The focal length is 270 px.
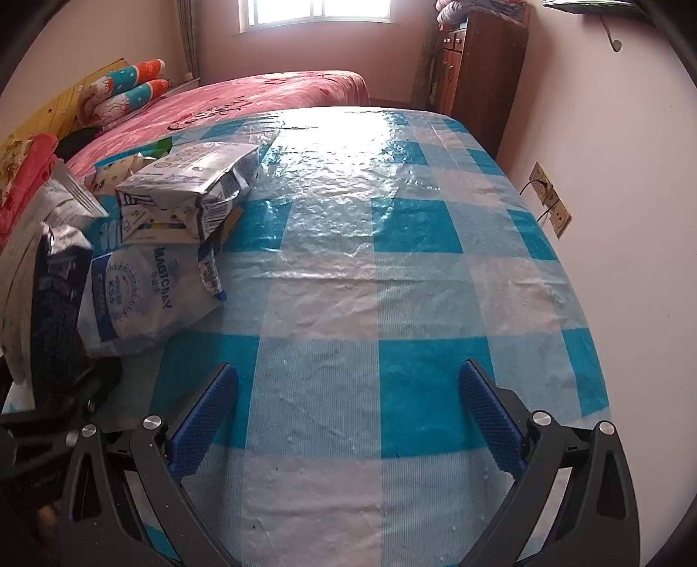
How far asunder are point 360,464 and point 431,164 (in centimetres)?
24.3

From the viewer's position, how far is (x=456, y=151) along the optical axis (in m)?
0.249

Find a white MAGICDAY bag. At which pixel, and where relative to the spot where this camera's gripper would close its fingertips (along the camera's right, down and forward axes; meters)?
[135, 296], offset (-0.113, -0.033, -0.023)

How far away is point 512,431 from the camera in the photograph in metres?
0.061

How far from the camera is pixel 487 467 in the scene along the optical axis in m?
0.087

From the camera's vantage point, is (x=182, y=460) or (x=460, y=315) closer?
(x=182, y=460)

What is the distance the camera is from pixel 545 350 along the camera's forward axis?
0.119m

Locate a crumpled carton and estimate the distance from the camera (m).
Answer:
(192, 196), 0.105 m

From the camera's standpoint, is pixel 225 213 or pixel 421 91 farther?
pixel 421 91

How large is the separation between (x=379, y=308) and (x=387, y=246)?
0.045m

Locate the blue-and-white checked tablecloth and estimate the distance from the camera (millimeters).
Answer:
(392, 305), 138 millimeters

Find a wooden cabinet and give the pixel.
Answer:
(479, 69)

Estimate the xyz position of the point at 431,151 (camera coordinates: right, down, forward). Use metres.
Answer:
(0.084, -0.144, 0.245)

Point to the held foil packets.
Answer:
(48, 261)

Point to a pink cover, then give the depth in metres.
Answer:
(262, 95), 0.746 metres

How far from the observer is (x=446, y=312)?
13.5cm

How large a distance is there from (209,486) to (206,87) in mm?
2004

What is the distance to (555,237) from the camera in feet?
2.147

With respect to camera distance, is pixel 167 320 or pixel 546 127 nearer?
pixel 167 320

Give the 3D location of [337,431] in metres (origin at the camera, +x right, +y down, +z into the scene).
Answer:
(-0.006, 0.059, 0.101)

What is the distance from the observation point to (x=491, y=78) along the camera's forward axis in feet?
2.855

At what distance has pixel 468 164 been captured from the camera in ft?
0.761

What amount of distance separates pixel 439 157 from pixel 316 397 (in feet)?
0.803
